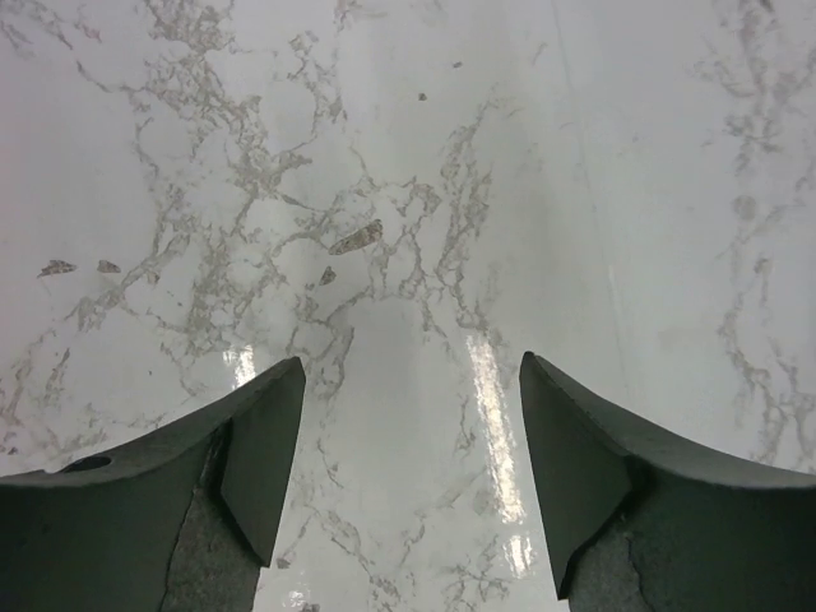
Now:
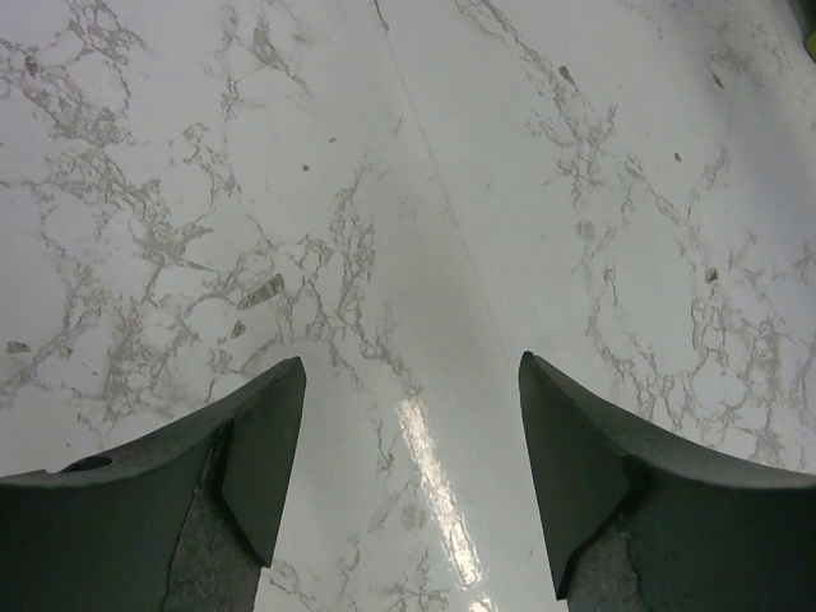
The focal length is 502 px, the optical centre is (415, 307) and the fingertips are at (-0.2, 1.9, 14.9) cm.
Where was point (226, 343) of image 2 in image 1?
[313, 290]
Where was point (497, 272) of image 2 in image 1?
[627, 246]
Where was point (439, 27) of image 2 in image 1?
out of view
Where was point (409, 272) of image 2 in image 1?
[524, 234]
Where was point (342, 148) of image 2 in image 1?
[467, 76]
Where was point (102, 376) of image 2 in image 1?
[186, 308]
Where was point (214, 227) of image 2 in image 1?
[314, 158]
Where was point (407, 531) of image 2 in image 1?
[477, 514]
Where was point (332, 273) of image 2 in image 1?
[436, 225]
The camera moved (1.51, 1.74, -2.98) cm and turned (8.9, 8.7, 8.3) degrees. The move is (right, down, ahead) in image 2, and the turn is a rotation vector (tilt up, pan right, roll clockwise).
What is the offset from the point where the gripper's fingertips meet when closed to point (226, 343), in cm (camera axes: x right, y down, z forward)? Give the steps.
Same point in image 1: (313, 290)
Lens distortion: small
With the camera's turn undone = (313, 290) rotated by (-8.9, -8.7, -8.3) degrees = (234, 391)
Shift in y = 391 - 343 = 48 px
Pixels from centre = 391 - 307 = 84 px
Depth = (focal length * move down - pixels from centre * move ahead) / shift = (502 * 1.74 - 84 * (-2.98)) / 48 = (873.48 - (-250.32)) / 48 = 1123.8 / 48 = 23.4 cm
Right of the camera = (x - centre x) * depth / focal length = (226 - 415) * 23.4 / 502 = -8.8 cm
Down from the camera = (y - centre y) * depth / focal length = (343 - 307) * 23.4 / 502 = 1.7 cm
From the fingertips = (right, down, depth) - fingertips = (-8.8, 1.7, 23.4) - (-0.2, 1.9, 14.9) = (-8.6, -0.2, 8.5) cm
Would the fingertips close on that exact spot? no
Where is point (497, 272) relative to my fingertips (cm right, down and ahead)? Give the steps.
Same point in image 1: (627, 246)
Lens distortion: small
With the camera's turn undone = (627, 246) rotated by (-8.9, -8.7, -8.3) degrees = (536, 302)
Shift in x = 536 - 497 = 39 px
Pixels from centre = 536 - 415 = 121 px
Depth = (focal length * move right - pixels from centre * move ahead) / shift = (502 * 1.51 - 121 * (-2.98)) / 39 = (758.02 - (-360.58)) / 39 = 1118.6 / 39 = 28.7 cm
Right of the camera = (x - centre x) * depth / focal length = (497 - 415) * 28.7 / 502 = 4.7 cm
Down from the camera = (y - centre y) * depth / focal length = (272 - 307) * 28.7 / 502 = -2.0 cm
From the fingertips = (right, down, depth) - fingertips = (4.7, -2.0, 28.7) - (-0.2, 1.9, 14.9) = (4.9, -3.9, 13.8) cm
Would the fingertips close on that exact spot? no
